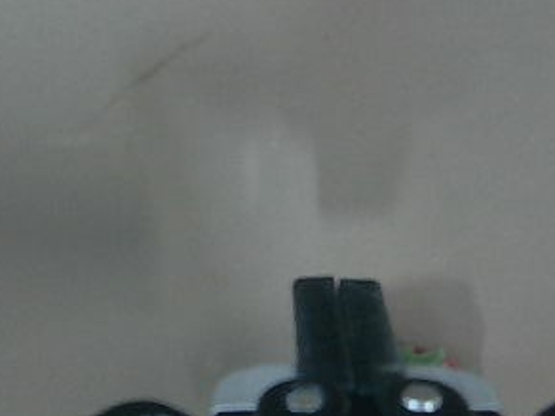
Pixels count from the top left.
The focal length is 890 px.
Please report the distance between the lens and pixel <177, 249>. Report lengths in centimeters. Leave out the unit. 18.1
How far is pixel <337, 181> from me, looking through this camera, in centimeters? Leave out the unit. 17.8
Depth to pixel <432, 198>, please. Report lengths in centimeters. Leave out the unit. 18.3
